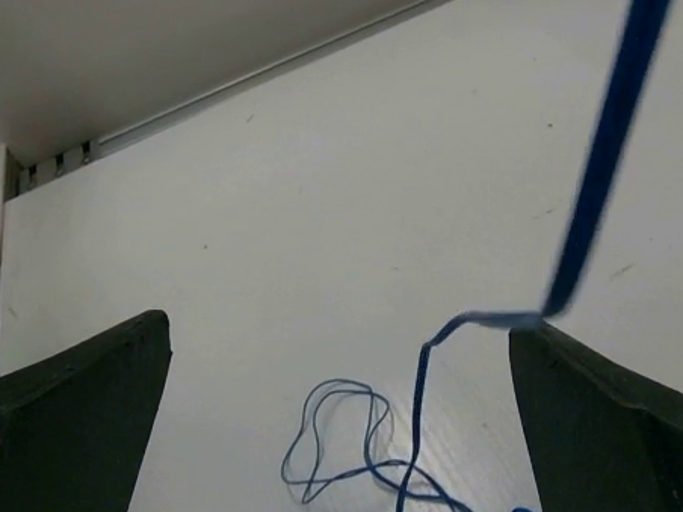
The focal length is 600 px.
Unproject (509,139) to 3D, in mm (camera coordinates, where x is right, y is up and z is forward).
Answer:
(125, 87, 436)

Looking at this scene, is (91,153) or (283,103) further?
(91,153)

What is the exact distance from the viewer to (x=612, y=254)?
1.130 feet

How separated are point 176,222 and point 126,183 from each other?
0.294 feet

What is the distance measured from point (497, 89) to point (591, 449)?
1.411 ft

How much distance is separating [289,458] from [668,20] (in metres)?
0.463

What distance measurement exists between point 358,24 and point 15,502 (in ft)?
2.126

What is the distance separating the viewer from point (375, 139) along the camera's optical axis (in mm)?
477

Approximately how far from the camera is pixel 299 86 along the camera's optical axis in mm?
563

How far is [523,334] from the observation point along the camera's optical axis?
13.7 cm

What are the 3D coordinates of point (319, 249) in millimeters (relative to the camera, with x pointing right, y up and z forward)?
(-15, 4, 410)

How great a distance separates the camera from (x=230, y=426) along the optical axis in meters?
0.334

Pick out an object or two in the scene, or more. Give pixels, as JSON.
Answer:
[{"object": "cord", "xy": [618, 104]}]

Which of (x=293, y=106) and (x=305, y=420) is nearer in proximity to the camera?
(x=305, y=420)

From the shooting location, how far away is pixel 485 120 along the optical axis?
45.9cm

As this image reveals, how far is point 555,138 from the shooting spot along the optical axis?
0.425 metres

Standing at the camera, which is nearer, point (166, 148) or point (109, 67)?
point (166, 148)

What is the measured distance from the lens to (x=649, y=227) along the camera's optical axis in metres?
0.350
